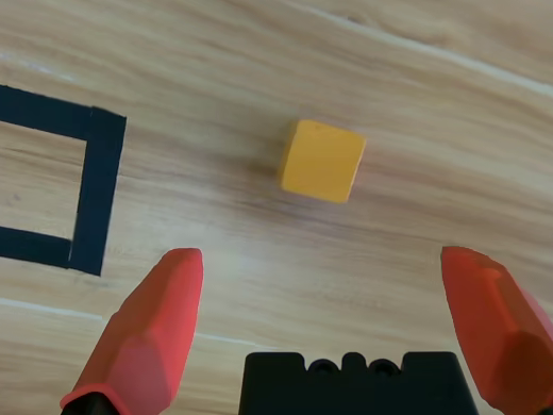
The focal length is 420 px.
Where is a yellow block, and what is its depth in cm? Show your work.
Location: (322, 161)
Opposite edges: (310, 197), (330, 126)
Apparent size = sqrt((330 - 310)^2 + (197 - 126)^2) = 74 px
True size ≈ 3.9 cm
Distance = focal length * true size / apparent size = 420 * 3.9 / 74 = 22.1 cm
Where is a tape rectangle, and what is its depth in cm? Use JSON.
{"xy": [97, 187], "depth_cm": 25.2}
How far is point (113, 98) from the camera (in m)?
0.239
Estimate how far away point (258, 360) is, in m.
0.080
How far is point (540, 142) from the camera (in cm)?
28.0
